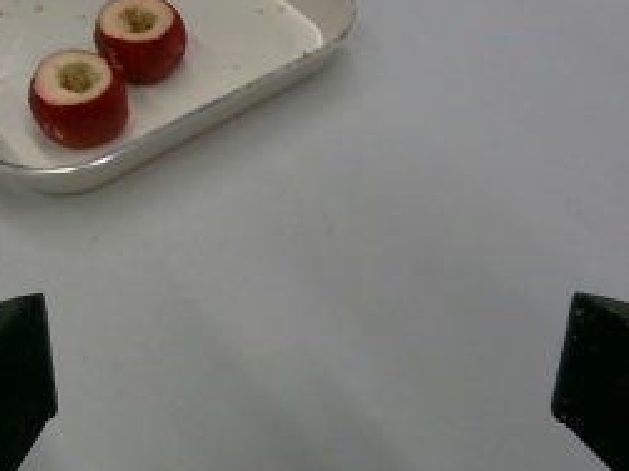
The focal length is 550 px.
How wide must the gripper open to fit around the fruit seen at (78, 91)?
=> About 2.9 cm.
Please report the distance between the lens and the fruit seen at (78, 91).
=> About 17.5 cm.
